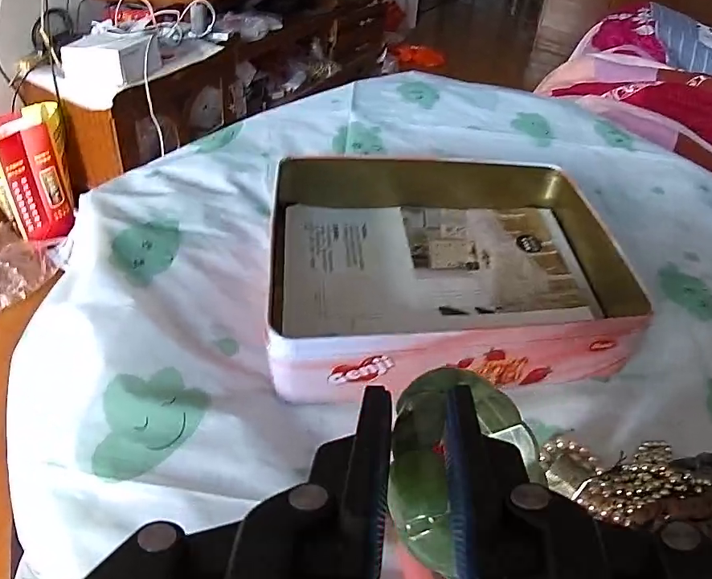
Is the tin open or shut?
The tin is open, with no lid on it.
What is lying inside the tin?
a printed sheet of paper
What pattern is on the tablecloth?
green smiling cartoon shapes on white
Okay, pixel x=521, y=35 versus the cloth-covered table at pixel x=151, y=299: which one's closer to the camera?
The cloth-covered table at pixel x=151, y=299.
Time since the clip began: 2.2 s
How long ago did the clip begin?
2.2 s
